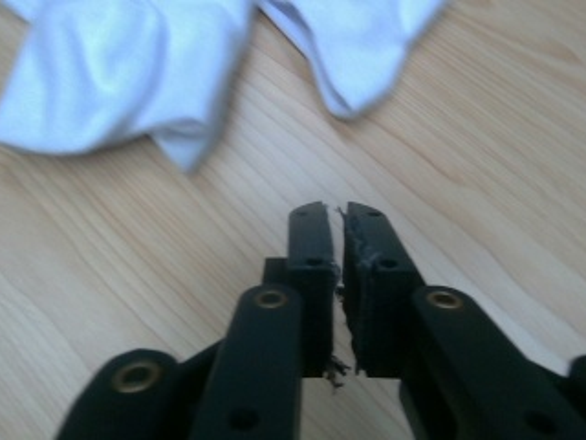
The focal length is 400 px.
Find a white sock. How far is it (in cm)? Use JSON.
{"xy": [125, 63], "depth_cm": 16.4}
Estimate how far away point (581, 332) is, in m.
0.138
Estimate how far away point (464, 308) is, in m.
0.069
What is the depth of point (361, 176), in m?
0.155
